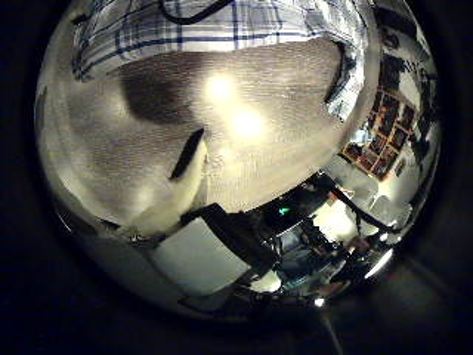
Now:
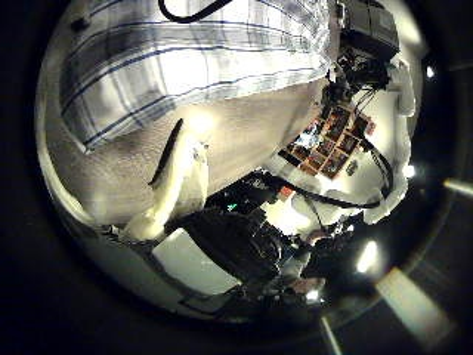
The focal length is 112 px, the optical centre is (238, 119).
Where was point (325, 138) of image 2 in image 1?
[377, 133]
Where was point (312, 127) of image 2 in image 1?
[364, 122]
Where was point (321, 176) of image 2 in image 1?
[373, 178]
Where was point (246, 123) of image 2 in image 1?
[319, 119]
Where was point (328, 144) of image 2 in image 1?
[380, 140]
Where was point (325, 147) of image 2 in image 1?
[377, 143]
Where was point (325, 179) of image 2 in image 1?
[377, 181]
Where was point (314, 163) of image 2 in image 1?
[365, 163]
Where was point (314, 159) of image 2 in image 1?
[366, 158]
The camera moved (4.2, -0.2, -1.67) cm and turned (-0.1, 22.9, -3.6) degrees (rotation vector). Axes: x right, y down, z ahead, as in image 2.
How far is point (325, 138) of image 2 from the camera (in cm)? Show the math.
Match in image 1: (377, 133)
Lens distortion: too large to triangulate
Depth by eye: about 183.1 cm
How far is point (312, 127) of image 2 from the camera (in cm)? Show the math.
Match in image 1: (364, 122)
Lens distortion: too large to triangulate
Depth by eye: about 156.8 cm
